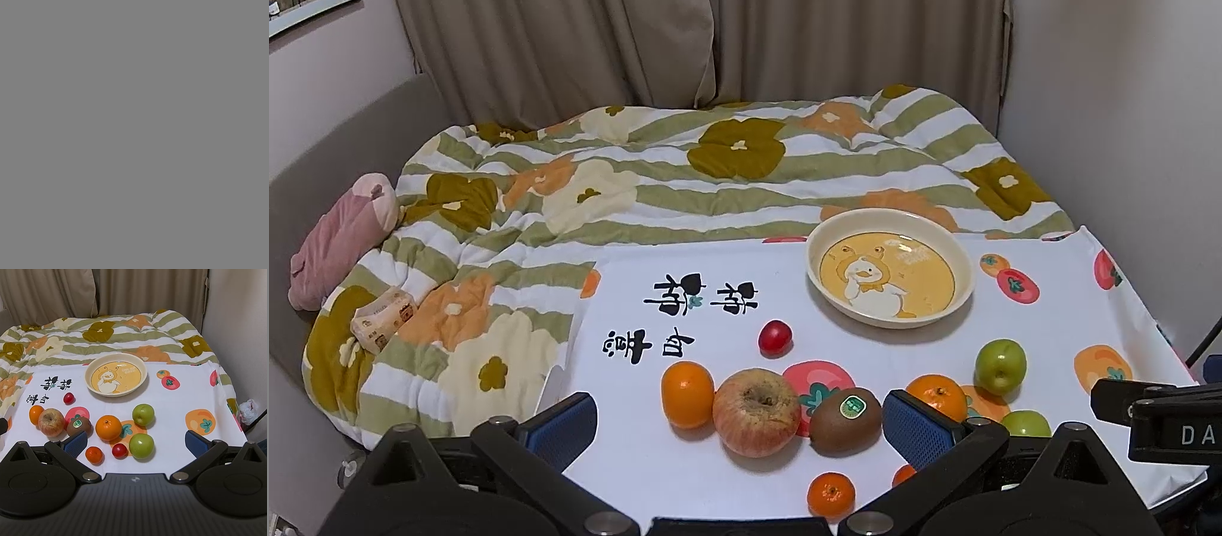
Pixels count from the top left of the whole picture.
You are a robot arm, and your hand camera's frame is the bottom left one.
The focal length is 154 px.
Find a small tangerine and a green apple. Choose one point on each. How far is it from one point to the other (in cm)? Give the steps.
Small tangerine: at (94, 454), depth ≈ 30.1 cm
Green apple: at (141, 446), depth ≈ 30.1 cm
Offset in the image plane ≈ 10.2 cm
Depth offset = 30.1 − 30.1 = 0.0 cm
Straight-line distance = √(offset in the image plane² + depth offset²) = √(10.2² + 0.0²) = 10.2 cm
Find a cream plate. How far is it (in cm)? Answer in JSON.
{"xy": [91, 370], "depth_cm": 49.4}
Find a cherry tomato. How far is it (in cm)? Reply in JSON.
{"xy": [119, 450], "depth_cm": 31.5}
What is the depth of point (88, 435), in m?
0.363
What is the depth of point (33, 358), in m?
0.915
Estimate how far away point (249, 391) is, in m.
0.746
